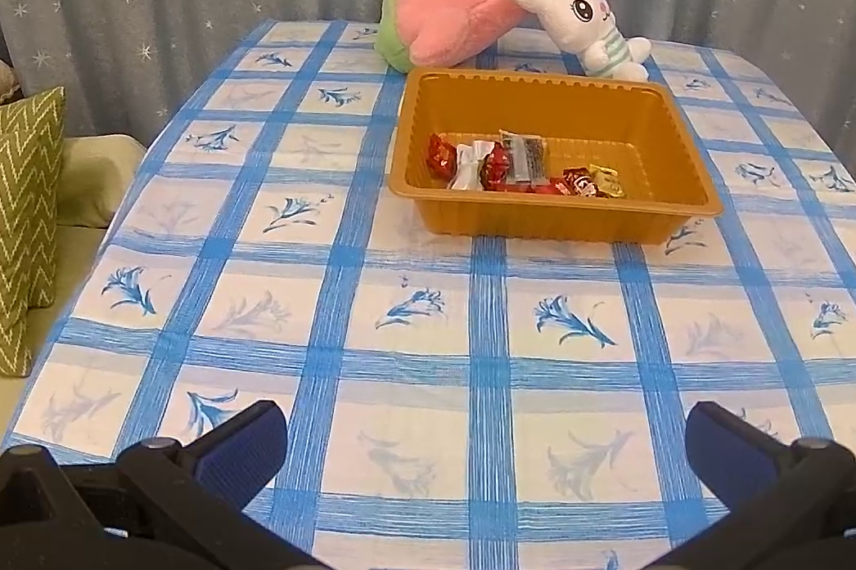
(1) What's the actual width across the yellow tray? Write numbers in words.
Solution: two hundred seventy millimetres
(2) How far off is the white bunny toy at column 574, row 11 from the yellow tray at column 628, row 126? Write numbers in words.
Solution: one hundred fifty-five millimetres
